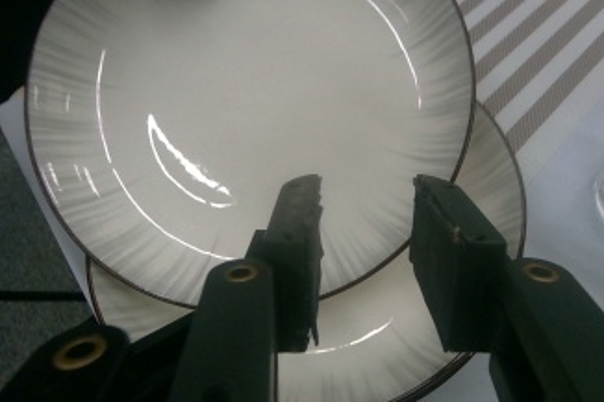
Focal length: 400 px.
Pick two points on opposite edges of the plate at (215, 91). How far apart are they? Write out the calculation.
True size: about 18.2 cm
Opposite edges: (28, 130), (467, 130)
Apparent size = 467 - 28 = 439 px
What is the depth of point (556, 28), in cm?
26.9
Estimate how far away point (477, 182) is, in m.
0.177
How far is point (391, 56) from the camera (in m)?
0.184
